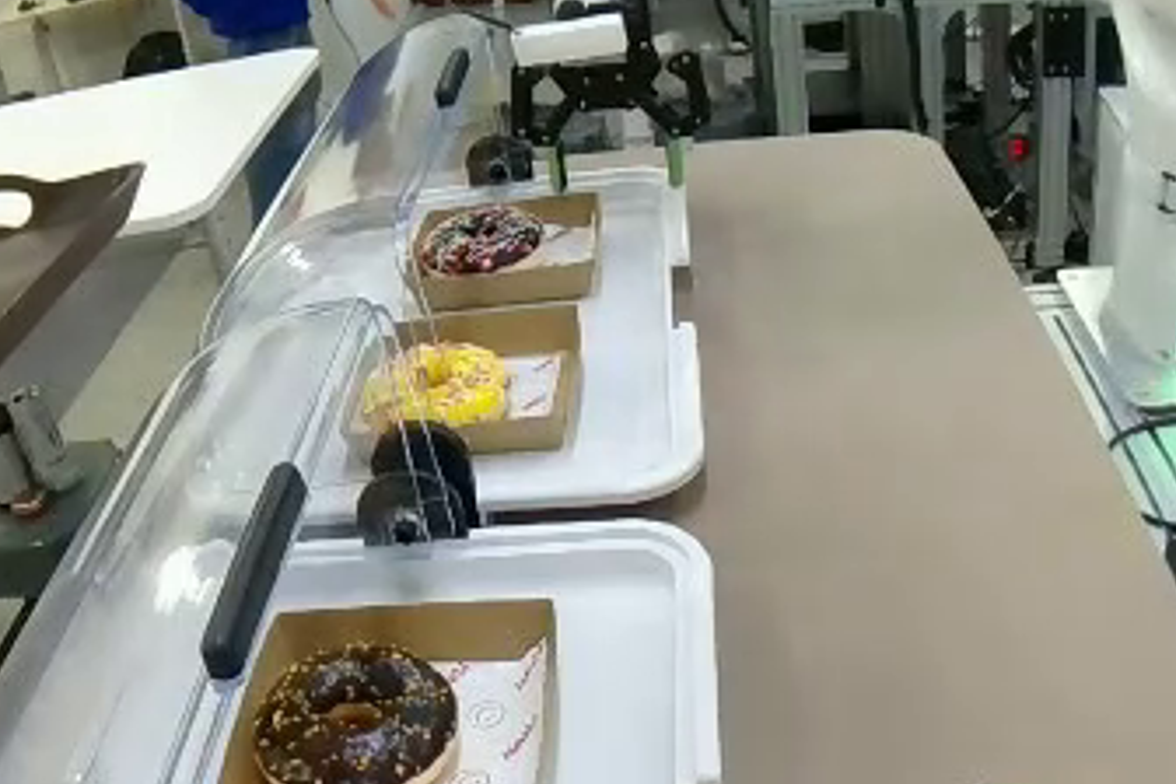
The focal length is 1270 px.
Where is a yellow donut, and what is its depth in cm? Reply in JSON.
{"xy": [439, 383], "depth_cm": 78.1}
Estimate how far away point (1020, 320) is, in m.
0.802
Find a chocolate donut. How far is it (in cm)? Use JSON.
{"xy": [358, 722], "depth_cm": 55.7}
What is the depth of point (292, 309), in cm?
57.6
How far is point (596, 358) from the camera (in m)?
0.816
